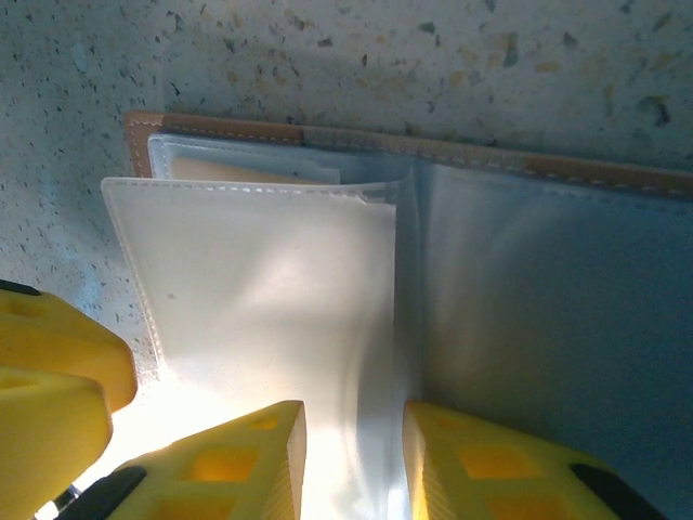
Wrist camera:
Q1. Please tell me the depth of point 565,96 as seen from the camera.
A1. Around 2.5 inches

Q2. In the actual world, point 472,400 is how far from point 603,254?
A2. Around 1.5 inches

Q3. Is point 580,304 less than 6 inches from the camera? True or false?
A3. True

Q4. Give the depth of point 462,366 relative to the camera.
A4. Around 3.3 inches

Q5. What is the depth value of point 603,254?
A5. Around 2.6 inches

Q6. More than 2 inches between the camera and point 472,400? True or false?
A6. True

Q7. I need to know which is nearer the camera, point 222,43 or point 35,481.
A7. Point 35,481

